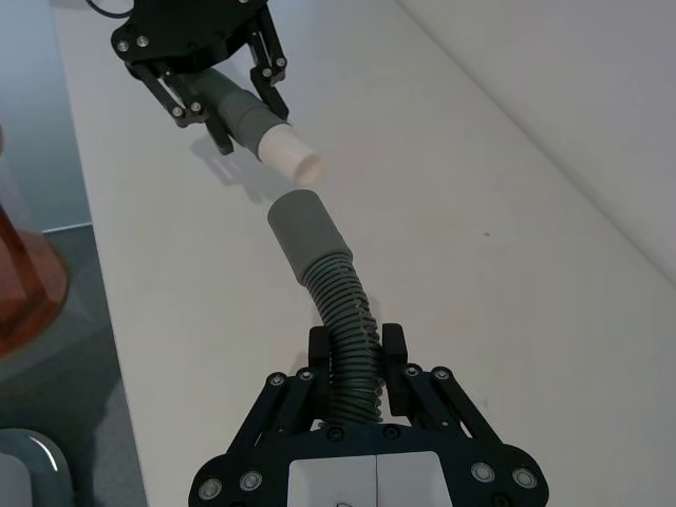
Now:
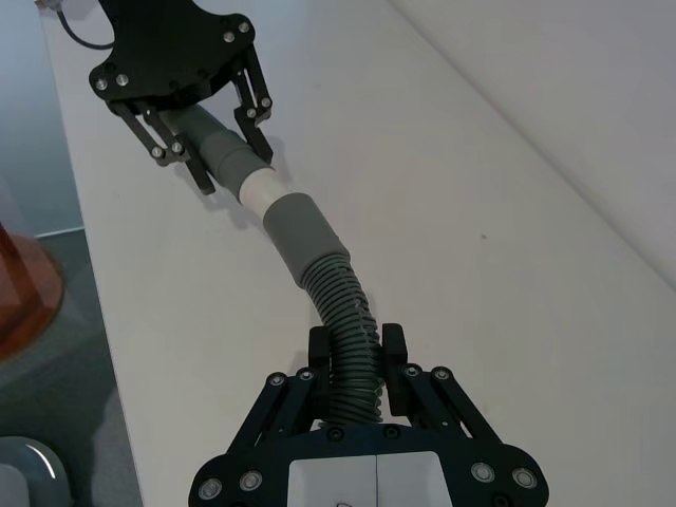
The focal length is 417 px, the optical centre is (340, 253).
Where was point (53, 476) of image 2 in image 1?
[55, 468]
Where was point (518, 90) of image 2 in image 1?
[522, 91]
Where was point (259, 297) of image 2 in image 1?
[262, 290]
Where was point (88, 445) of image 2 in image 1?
[90, 438]
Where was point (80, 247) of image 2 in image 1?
[87, 242]
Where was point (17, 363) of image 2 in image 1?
[21, 357]
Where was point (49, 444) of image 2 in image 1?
[51, 436]
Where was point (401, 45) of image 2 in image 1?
[407, 46]
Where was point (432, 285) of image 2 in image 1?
[433, 282]
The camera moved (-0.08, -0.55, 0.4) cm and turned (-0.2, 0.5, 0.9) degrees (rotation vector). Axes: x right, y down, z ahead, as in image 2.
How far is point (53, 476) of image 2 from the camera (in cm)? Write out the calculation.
In image 1: (55, 468)
Lens distortion: small
With the camera's turn undone = (55, 468) rotated by (0.2, -0.5, -0.9) degrees = (54, 472)
Disparity in y = 472 − 476 = -4 px, too small to triangulate
Depth by eye ≈ 76.1 cm
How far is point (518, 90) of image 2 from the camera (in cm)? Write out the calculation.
In image 1: (522, 91)
Lens distortion: small
With the camera's turn undone = (522, 91) rotated by (0.2, -0.5, -0.9) degrees = (515, 87)
Disparity in x = 515 − 518 = -3 px, too small to triangulate
Depth by eye ≈ 48.5 cm
